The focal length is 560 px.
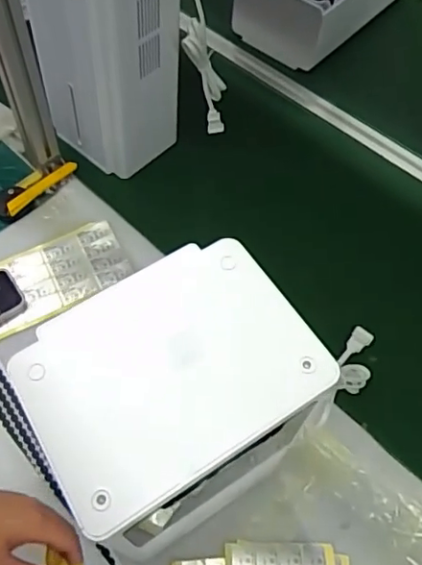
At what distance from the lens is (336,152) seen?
939 mm

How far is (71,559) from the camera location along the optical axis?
0.501 m

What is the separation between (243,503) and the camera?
0.672 m

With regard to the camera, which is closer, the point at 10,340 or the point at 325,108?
the point at 10,340

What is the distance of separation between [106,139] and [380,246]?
18.61 inches

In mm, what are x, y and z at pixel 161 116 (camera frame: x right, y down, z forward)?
(-78, -262, 860)

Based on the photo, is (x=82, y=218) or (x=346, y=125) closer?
(x=82, y=218)

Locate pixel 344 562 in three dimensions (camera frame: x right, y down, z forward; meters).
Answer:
(0.146, 0.307, 0.648)

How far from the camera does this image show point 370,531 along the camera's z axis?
66.1 centimetres

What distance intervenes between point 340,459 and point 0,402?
431mm

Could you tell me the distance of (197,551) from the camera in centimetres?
64.7

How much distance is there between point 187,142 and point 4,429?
0.522 meters

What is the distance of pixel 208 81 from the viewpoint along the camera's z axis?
2.734 feet

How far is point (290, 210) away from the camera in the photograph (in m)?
0.927

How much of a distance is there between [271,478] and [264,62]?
0.763m

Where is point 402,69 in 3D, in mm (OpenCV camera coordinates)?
(399, -446, 1164)

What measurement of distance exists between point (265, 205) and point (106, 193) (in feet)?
0.875

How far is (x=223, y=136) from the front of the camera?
91.6 centimetres

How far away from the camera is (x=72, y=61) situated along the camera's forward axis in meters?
0.767

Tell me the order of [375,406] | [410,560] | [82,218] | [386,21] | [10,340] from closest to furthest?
1. [410,560]
2. [10,340]
3. [82,218]
4. [375,406]
5. [386,21]

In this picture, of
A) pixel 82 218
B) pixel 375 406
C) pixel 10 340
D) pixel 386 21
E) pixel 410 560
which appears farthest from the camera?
pixel 386 21

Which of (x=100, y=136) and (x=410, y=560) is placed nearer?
(x=410, y=560)

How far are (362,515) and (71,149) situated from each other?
0.692 m
